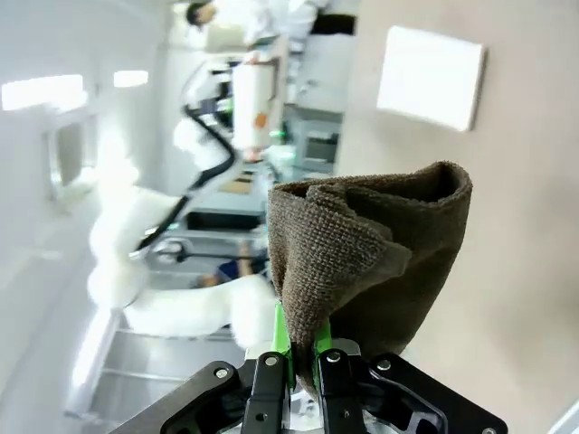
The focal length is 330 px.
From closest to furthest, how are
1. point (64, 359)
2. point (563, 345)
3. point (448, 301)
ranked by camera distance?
point (563, 345) < point (448, 301) < point (64, 359)

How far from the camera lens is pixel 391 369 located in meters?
0.097

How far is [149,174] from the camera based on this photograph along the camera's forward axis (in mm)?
5005

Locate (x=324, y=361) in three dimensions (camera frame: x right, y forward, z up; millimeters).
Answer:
(11, 102, -45)

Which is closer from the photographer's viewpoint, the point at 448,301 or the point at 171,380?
the point at 448,301

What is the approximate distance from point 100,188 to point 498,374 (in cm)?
371.6

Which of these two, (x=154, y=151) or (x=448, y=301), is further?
(x=154, y=151)

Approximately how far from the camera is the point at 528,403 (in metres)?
0.216

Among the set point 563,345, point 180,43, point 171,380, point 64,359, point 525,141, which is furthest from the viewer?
point 180,43

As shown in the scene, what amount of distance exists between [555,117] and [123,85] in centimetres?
423.8

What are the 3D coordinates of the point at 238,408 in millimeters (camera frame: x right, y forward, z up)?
(-17, 98, -62)

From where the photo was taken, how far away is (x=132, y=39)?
11.209 ft

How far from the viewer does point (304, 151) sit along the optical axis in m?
2.072

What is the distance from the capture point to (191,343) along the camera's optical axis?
11.850ft

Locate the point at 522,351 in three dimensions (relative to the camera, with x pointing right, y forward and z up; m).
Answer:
(0.222, 0.242, -0.122)

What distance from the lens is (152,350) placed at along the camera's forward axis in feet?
11.076

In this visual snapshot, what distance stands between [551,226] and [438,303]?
0.201 m

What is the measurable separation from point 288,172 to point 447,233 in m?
2.040

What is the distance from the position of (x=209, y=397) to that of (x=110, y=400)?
3.634 m

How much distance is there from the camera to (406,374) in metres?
0.093

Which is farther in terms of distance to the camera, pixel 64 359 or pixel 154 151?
pixel 154 151

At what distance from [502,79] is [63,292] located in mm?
3127

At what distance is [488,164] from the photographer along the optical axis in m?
0.312
